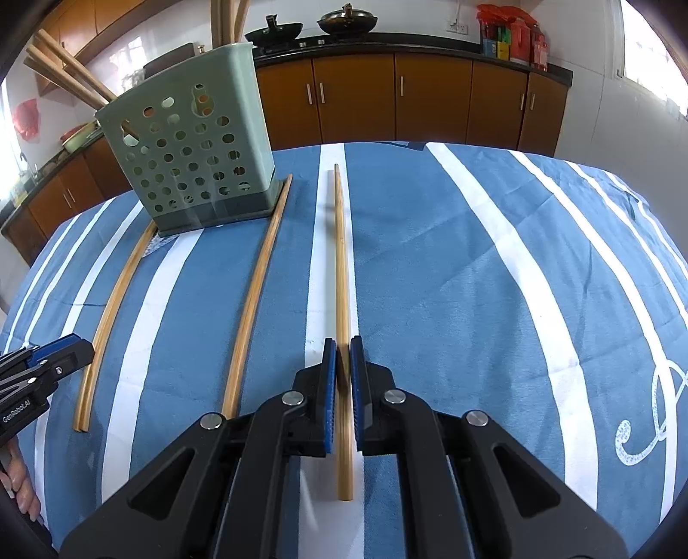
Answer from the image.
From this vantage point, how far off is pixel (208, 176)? The estimated depth of pixel (208, 176) from the camera is 17.6 centimetres.
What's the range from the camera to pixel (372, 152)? The distance between the lens and pixel (372, 152) is 27.5 centimetres.
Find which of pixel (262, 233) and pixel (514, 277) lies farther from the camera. Of pixel (262, 233) and pixel (514, 277), the one with the larger depth is pixel (262, 233).
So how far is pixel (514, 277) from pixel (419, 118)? The estimated distance from pixel (419, 118) to pixel (514, 277) is 128.9 centimetres.
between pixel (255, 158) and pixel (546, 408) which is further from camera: From the camera's viewpoint, the farther of pixel (255, 158) and pixel (546, 408) is pixel (255, 158).
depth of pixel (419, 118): Judging by eye, pixel (419, 118) is 112.2 centimetres from the camera.
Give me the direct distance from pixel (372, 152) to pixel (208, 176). Between pixel (372, 152) and pixel (208, 176), the distance is 18.0 centimetres.
